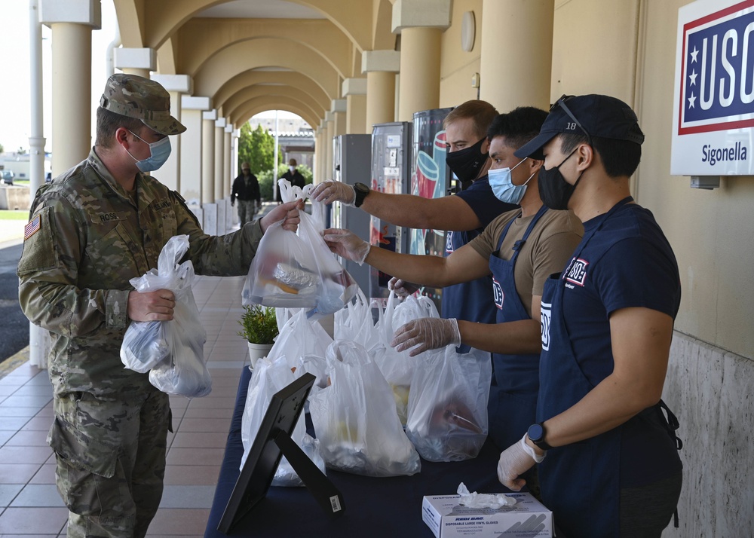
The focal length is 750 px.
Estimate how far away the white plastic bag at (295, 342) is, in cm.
252.7
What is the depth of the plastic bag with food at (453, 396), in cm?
225.8
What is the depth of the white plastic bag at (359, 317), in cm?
272.5
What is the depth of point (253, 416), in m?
2.035
